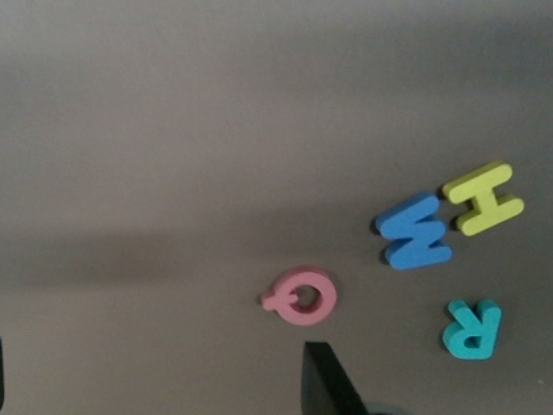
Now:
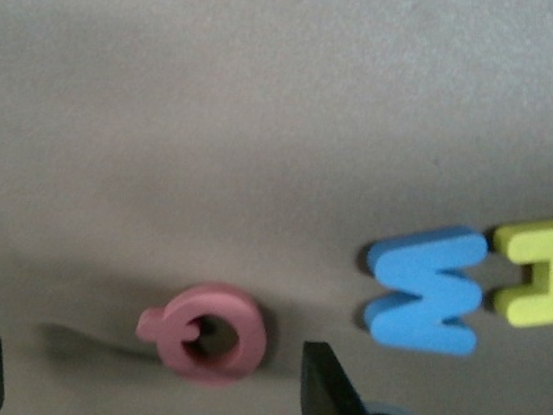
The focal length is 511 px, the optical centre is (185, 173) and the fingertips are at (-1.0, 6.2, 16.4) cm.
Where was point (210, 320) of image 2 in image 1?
[301, 288]
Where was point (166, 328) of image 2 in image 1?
[278, 300]
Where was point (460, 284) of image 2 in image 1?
[431, 224]
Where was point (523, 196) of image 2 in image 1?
[451, 165]
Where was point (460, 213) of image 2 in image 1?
[418, 185]
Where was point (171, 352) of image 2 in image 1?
[285, 311]
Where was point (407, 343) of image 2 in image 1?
[414, 264]
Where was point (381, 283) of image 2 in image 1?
[387, 238]
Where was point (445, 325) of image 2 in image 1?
[431, 247]
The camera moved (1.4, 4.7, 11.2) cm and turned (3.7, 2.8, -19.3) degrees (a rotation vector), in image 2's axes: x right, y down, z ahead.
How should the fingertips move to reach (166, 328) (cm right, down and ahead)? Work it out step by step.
In image 1: (278, 300)
Lens distortion: small
Without the rotation = (278, 300) rotated by (-3.7, -2.8, 19.3) degrees = (201, 354)
Shift in x = 201 - 166 = 35 px
Pixels from centre = 201 - 185 = 16 px
Depth = (focal length · move right - pixels from centre · move ahead) / shift = (511 · 1.4 - 16 · 11.2) / 35 = (715.4 - 179.2) / 35 = 536.2 / 35 = 15.3 cm
Right of the camera = (x - centre x) · depth / focal length = (166 - 185) · 15.3 / 511 = -0.6 cm
Down from the camera = (y - centre y) · depth / focal length = (328 - 173) · 15.3 / 511 = 4.6 cm
From the fingertips = (right, down, depth) - fingertips = (-0.6, 4.6, 15.3) - (-1.0, 6.2, 16.4) = (0.4, -1.6, -1.1) cm
Between the fingers? maybe
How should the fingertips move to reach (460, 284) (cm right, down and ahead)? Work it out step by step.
In image 1: (431, 224)
Lens distortion: small
Without the rotation = (431, 224) rotated by (-3.7, -2.8, 19.3) degrees = (369, 330)
Shift in x = 369 - 460 = -91 px
Pixels from centre = 369 - 185 = 184 px
Depth = (focal length · move right - pixels from centre · move ahead) / shift = (511 · 1.4 - 184 · 11.2) / (-91) = (715.4 - 2060.8) / (-91) = -1345.4 / (-91) = 14.8 cm
Right of the camera = (x - centre x) · depth / focal length = (460 - 185) · 14.8 / 511 = 8.0 cm
Down from the camera = (y - centre y) · depth / focal length = (284 - 173) · 14.8 / 511 = 3.2 cm
From the fingertips = (right, down, depth) - fingertips = (8.0, 3.2, 14.8) - (-1.0, 6.2, 16.4) = (9.0, -3.0, -1.6) cm
Between the fingers? no
